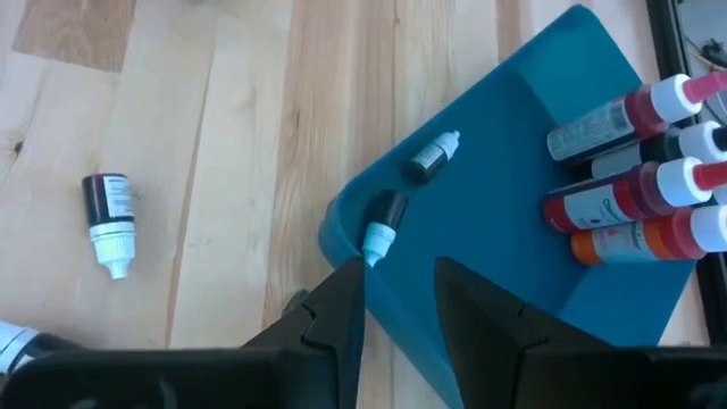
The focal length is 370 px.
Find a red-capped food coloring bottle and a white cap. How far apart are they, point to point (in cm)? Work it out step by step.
Red-capped food coloring bottle: at (642, 193), depth ≈ 22.2 cm
White cap: at (675, 108), depth ≈ 22.6 cm
Difference across the image ≈ 5.8 cm
Depth difference = 22.6 - 22.2 = 0.4 cm
Total distance = sqrt(difference across the image^2 + depth difference^2) = sqrt(5.8^2 + 0.4^2) = 5.8 cm
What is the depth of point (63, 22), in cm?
19.2
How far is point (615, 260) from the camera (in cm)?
26.6
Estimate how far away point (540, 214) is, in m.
0.288
